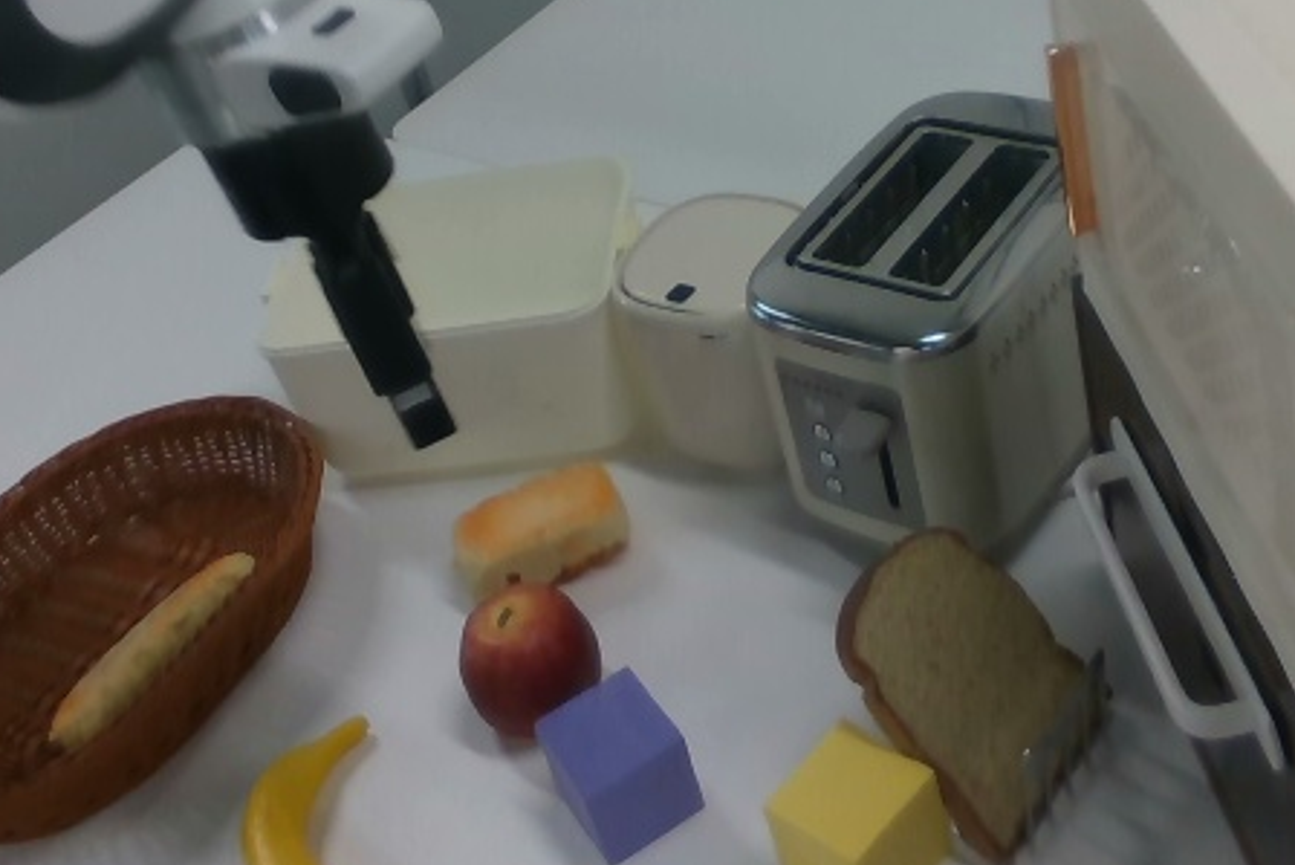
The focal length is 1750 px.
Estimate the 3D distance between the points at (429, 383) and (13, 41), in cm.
24.9
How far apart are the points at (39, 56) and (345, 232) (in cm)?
17.2
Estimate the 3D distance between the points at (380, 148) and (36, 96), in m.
0.173
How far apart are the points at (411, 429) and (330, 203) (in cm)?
11.3
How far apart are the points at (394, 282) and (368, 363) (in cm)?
4.9
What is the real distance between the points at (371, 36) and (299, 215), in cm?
9.6
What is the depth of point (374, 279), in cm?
75.1
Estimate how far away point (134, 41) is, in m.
0.670
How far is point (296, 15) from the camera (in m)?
0.736
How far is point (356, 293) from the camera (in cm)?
75.1
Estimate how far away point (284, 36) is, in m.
0.725
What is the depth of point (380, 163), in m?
0.785
